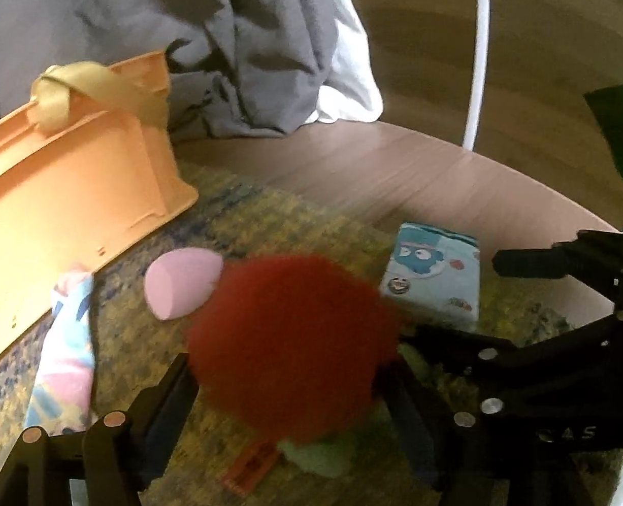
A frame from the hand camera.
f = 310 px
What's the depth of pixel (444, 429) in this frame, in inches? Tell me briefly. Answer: Pixel (444, 429) has a depth from the camera of 2.6 inches.
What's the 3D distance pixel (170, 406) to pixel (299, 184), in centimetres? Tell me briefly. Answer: From pixel (170, 406) to pixel (299, 184) it is 24.2 centimetres.
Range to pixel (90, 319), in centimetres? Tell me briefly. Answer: Looking through the camera, pixel (90, 319) is about 16.8 centimetres away.
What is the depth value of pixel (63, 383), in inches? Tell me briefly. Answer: The camera sees pixel (63, 383) at a depth of 4.6 inches.
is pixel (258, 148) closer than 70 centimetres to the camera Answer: yes
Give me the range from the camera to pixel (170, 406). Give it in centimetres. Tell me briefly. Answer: From the viewpoint of this photo, pixel (170, 406) is 7.8 centimetres away.
